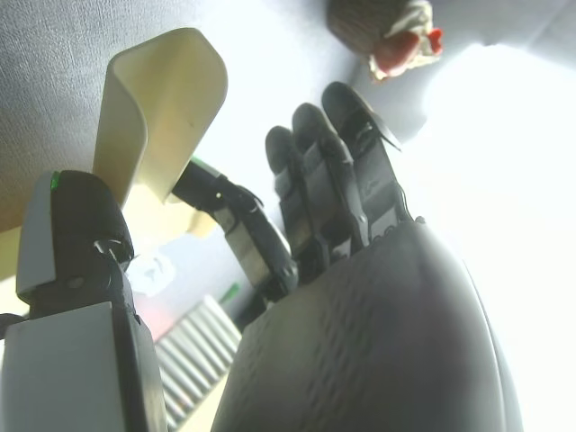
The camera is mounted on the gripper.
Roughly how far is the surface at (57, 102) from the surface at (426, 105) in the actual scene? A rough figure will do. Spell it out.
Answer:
Thirty-two centimetres.
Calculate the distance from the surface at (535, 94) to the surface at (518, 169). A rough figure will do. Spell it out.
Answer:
Eight centimetres.
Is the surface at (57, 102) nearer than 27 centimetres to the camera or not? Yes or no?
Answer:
Yes.
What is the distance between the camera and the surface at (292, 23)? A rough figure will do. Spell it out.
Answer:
Twenty centimetres.
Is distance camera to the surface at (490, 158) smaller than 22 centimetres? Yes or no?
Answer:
No.
